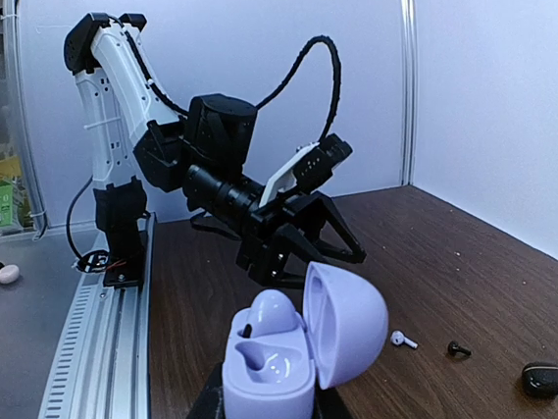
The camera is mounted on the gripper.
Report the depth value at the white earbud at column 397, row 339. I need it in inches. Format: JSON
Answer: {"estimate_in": 13.8}
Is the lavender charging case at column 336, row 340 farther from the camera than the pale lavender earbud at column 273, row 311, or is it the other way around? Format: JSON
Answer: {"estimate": "pale lavender earbud"}
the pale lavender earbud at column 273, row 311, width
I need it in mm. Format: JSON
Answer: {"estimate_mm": 12}
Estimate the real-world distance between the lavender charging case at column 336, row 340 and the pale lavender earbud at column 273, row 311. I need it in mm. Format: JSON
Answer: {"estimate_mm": 24}
